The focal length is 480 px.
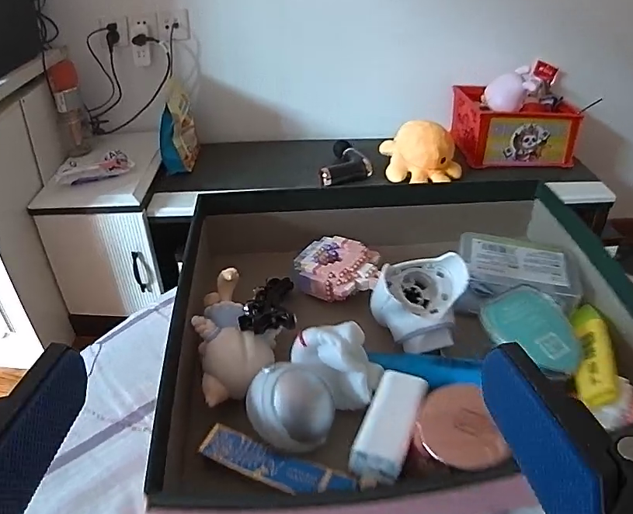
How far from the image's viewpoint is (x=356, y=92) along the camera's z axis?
126.7 cm

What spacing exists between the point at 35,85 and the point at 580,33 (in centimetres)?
154.9

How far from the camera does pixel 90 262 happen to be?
1087 millimetres

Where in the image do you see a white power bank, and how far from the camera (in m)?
(389, 425), 0.209 m

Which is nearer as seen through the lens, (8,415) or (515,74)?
(8,415)

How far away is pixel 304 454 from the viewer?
23.0 centimetres

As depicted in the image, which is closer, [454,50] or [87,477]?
[87,477]

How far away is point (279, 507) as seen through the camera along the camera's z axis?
0.550 feet

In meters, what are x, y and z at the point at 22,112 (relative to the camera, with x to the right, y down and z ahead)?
(-0.688, -0.326, 0.930)

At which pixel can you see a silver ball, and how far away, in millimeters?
(290,397), 220 millimeters

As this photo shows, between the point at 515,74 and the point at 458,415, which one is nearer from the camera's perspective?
the point at 458,415

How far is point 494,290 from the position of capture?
0.298 meters

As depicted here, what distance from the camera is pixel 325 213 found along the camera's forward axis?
1.185ft

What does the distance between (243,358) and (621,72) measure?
1.586 meters

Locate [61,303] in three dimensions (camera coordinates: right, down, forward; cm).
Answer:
(-68.2, 14.0, 115.9)

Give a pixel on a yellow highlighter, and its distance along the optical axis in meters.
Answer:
(595,355), 0.241 meters

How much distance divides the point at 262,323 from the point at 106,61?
118.0cm

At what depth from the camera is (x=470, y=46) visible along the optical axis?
1201mm

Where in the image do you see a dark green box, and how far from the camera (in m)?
[175, 343], 0.232 m

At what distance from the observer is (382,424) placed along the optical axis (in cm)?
21.0

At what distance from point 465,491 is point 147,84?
4.154 feet
